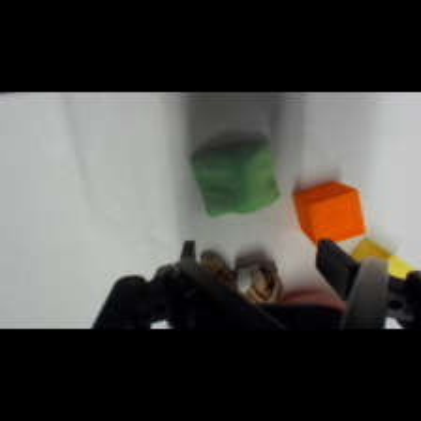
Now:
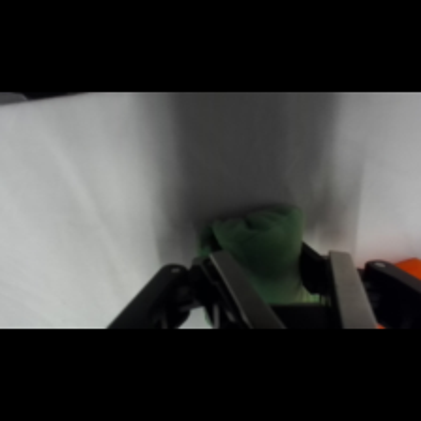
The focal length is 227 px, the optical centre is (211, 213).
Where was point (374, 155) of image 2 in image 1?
[305, 116]
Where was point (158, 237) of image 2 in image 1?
[182, 163]
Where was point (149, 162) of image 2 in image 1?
[179, 117]
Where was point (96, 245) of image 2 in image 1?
[146, 167]
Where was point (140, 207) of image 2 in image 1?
[172, 144]
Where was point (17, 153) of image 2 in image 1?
[106, 110]
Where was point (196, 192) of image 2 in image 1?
[205, 136]
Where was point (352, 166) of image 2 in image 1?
[293, 122]
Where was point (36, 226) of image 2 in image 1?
[111, 155]
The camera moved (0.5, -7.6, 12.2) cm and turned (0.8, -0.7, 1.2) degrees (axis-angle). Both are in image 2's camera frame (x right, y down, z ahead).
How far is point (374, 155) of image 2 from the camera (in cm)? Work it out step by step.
Match in image 1: (305, 116)
Lens distortion: small
Corrected for the turn = (305, 116) rotated by (-0.8, 0.7, -1.2) degrees = (306, 117)
Shift in x = 306 - 374 = -68 px
Pixels from centre = 306 - 211 = 95 px
Depth = (focal length · move right - pixels from centre · move ahead) / shift = (227 · 0.5 - 95 · 12.2) / (-68) = (113.5 - 1159) / (-68) = -1045.5 / (-68) = 15.4 cm
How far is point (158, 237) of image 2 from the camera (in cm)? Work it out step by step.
Match in image 1: (182, 163)
Lens distortion: small
Corrected for the turn = (182, 163) rotated by (-0.8, 0.7, -1.2) degrees = (184, 167)
Shift in y = 167 - 237 = -70 px
Pixels from centre = 167 - 213 = -46 px
Depth = (focal length · move down - pixels from centre · move ahead) / shift = (227 · (-7.6) - (-46) · 12.2) / (-70) = (-1725.2 - (-561.2)) / (-70) = -1164 / (-70) = 16.6 cm
